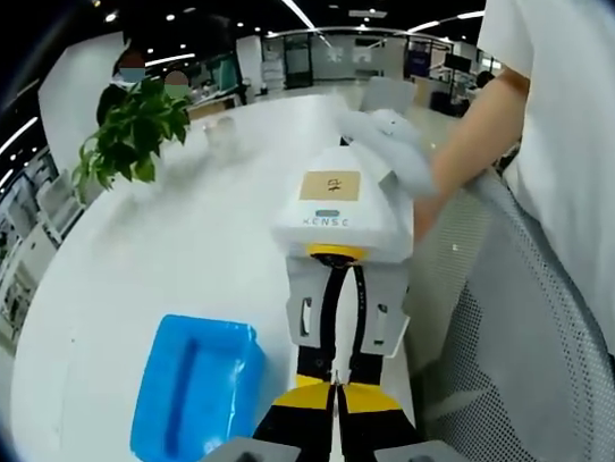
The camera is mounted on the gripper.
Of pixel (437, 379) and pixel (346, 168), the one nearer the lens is pixel (346, 168).
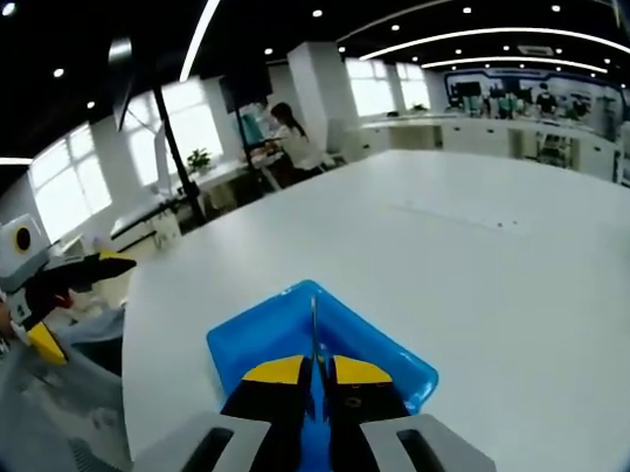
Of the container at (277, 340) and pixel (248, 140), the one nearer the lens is the container at (277, 340).
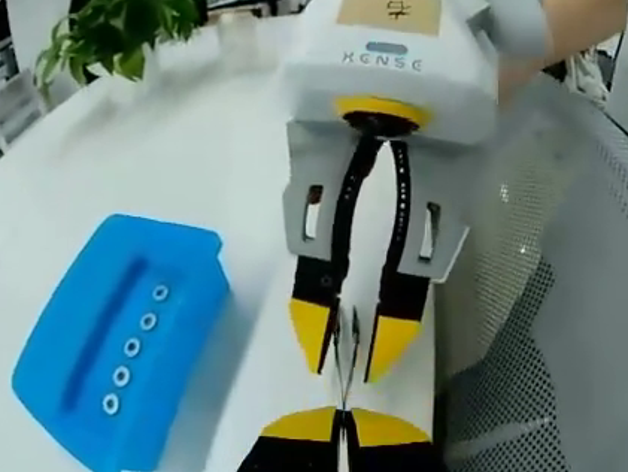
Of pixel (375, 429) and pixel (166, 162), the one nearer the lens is pixel (375, 429).
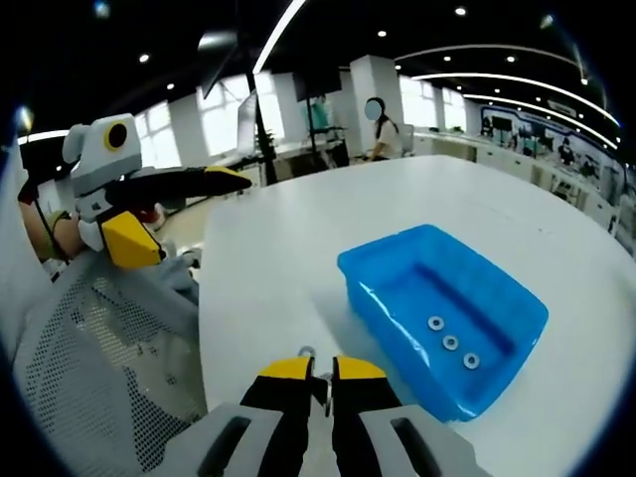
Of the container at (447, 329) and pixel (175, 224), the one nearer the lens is the container at (447, 329).
